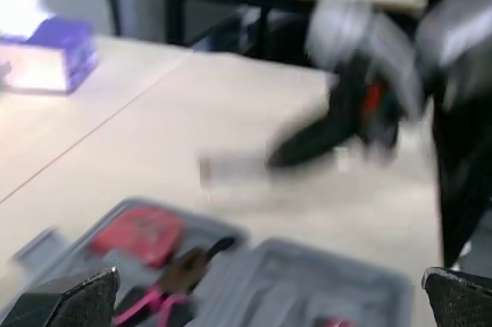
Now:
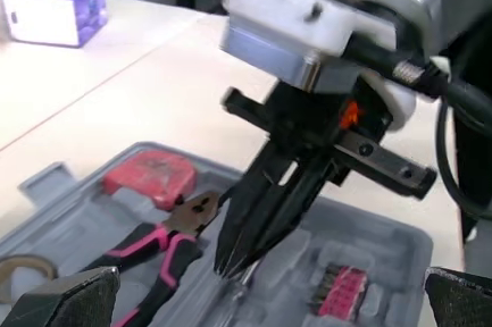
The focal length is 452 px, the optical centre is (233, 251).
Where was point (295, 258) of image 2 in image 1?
[284, 312]
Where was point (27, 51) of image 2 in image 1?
[19, 101]
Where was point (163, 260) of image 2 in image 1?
[156, 324]
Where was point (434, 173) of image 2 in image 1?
moved
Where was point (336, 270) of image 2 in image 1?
[324, 323]
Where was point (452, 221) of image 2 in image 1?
[435, 262]
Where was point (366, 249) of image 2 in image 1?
[354, 298]
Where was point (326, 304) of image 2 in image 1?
out of view
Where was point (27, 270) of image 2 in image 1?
out of view
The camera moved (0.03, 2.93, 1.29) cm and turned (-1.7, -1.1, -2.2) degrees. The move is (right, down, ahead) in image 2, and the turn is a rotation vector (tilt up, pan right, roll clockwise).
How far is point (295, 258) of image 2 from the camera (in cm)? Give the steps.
In image 1: (284, 312)
Lens distortion: small
With the camera's turn undone = (284, 312) rotated by (1.7, 1.1, 2.2) degrees = (290, 301)
Disparity in y = 301 - 258 = 43 px
Pixels from centre = 301 - 251 = 50 px
Depth = (focal length × move down - pixels from centre × move ahead) / disparity = (452 × 2.93 - 50 × 1.29) / 43 = (1324.36 - 64.5) / 43 = 1259.86 / 43 = 29.3 cm
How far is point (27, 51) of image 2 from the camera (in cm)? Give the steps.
In image 1: (19, 101)
Lens distortion: small
With the camera's turn undone = (19, 101) rotated by (1.7, 1.1, 2.2) degrees = (33, 79)
Disparity in y = 79 - 51 = 28 px
Pixels from centre = 79 - 251 = -172 px
Depth = (focal length × move down - pixels from centre × move ahead) / disparity = (452 × 2.93 - (-172) × 1.29) / 28 = (1324.36 - (-221.88)) / 28 = 1546.24 / 28 = 55.2 cm
